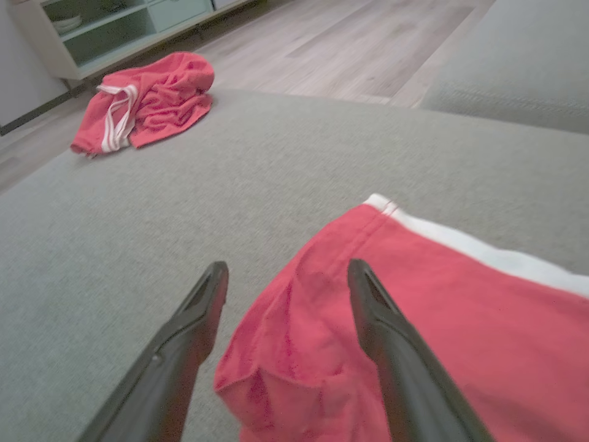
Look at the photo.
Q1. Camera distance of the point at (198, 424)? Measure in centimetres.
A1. about 14.9 cm

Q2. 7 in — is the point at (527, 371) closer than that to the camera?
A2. yes

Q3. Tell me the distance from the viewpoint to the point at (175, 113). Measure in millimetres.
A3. about 403 mm

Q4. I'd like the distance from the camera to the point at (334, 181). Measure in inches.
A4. about 10.2 in

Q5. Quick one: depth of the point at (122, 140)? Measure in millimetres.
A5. about 385 mm

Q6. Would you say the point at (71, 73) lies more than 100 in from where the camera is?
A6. no

